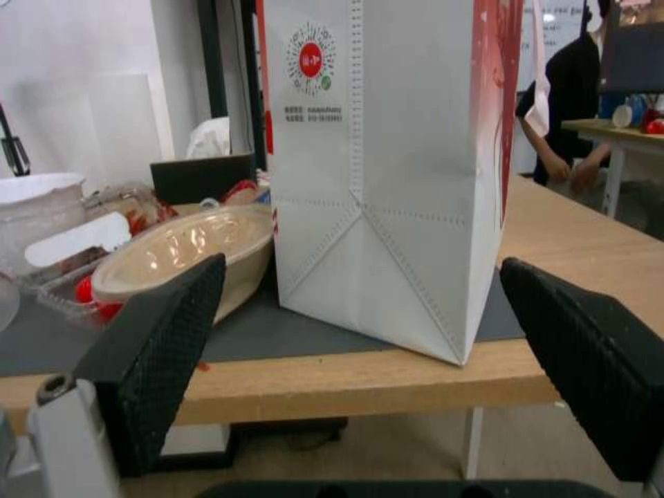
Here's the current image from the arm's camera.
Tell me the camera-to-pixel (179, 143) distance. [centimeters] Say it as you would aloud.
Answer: Eighty-six centimetres
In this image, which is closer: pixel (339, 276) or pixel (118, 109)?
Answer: Pixel (339, 276)
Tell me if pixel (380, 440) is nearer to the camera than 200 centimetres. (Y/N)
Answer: Y
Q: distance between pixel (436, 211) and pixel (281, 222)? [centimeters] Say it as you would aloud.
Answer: Fourteen centimetres
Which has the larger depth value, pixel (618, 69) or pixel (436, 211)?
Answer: Pixel (618, 69)
